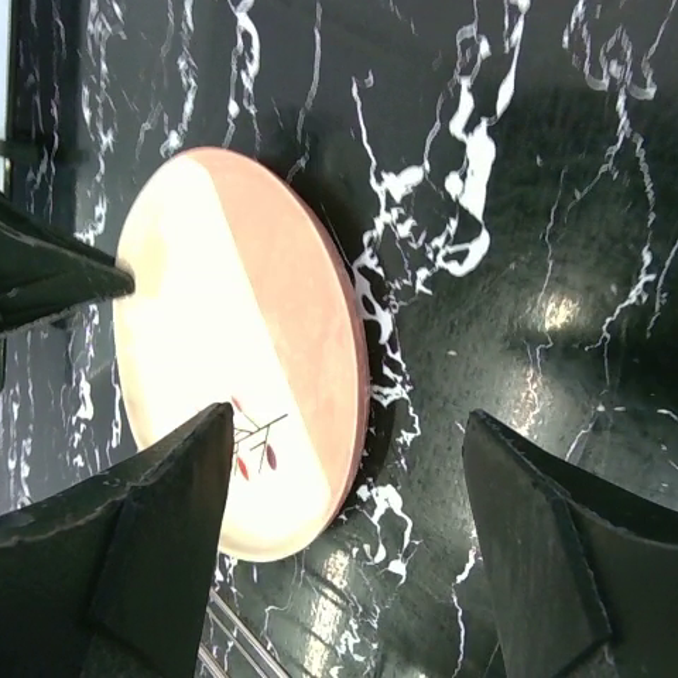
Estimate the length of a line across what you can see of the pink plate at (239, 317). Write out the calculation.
Real size ≈ 20.2 cm
Edge pixels: (203, 149), (280, 559)
Apparent size = √((280 − 203)² + (559 − 149)²) = 417 px
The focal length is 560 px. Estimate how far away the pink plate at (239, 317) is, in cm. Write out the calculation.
Depth = focal length × real size / apparent size = 560 × 20.2 / 417 = 27.1 cm
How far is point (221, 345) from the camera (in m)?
0.285
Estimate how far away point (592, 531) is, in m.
0.069
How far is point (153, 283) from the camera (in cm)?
32.4
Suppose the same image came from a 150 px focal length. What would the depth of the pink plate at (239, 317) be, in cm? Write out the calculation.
Depth = focal length × real size / apparent size = 150 × 20.2 / 417 = 7.3 cm
